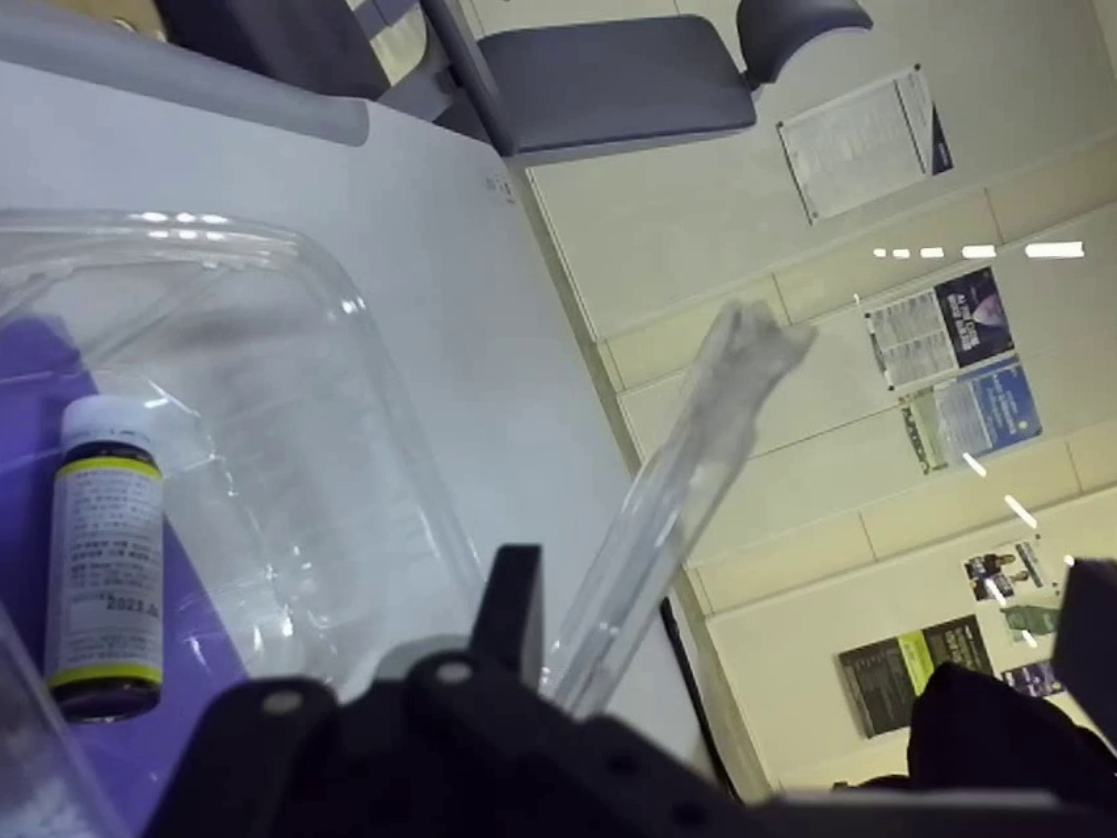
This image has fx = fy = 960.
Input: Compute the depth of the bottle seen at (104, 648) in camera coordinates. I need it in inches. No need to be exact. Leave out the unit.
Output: 9
